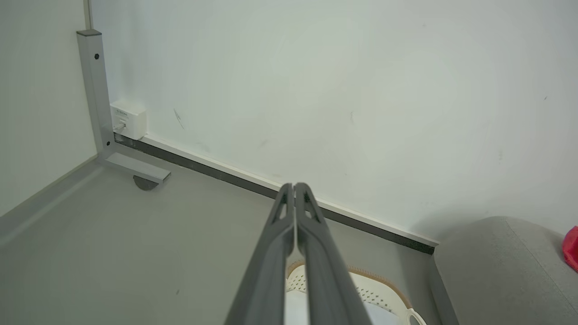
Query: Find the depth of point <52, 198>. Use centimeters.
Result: 50.4
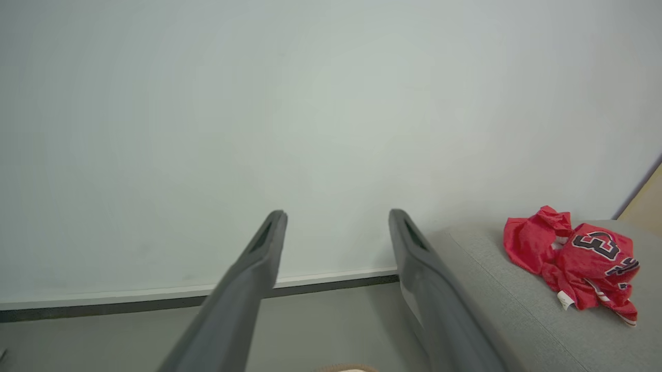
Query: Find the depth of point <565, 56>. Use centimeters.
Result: 61.6
